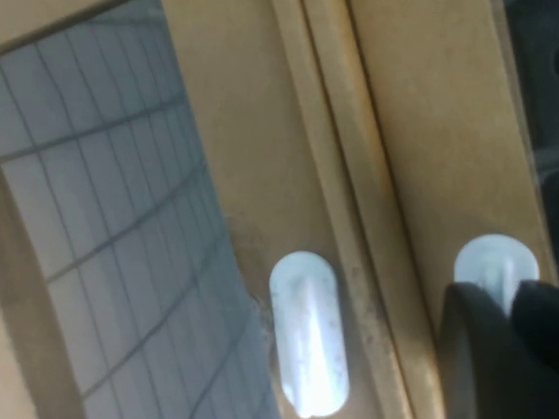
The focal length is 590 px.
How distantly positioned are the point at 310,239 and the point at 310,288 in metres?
0.011

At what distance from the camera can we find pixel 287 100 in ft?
0.413

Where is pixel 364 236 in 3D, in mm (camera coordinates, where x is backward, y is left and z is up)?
(-127, -18, -6)

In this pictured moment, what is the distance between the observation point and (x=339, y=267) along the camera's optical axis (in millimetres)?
130

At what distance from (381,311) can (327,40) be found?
0.192 feet

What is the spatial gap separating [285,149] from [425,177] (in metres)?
0.030

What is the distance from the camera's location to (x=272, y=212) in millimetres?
133

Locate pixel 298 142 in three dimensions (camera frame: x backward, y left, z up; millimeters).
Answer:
(-127, -4, 15)

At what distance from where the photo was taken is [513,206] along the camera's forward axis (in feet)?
0.383

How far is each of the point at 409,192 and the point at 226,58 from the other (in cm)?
4.9

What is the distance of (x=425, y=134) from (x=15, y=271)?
115 mm

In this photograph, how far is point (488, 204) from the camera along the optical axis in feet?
0.388

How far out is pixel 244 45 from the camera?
0.127 meters

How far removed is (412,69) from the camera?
0.118 m

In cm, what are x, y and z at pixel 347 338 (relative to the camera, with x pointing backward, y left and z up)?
(-13.3, -1.5, -2.9)

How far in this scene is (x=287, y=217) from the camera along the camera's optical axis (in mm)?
132

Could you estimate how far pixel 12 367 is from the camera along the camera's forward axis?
0.542 feet

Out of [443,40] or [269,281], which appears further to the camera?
[269,281]

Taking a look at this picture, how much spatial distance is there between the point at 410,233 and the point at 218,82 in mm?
53
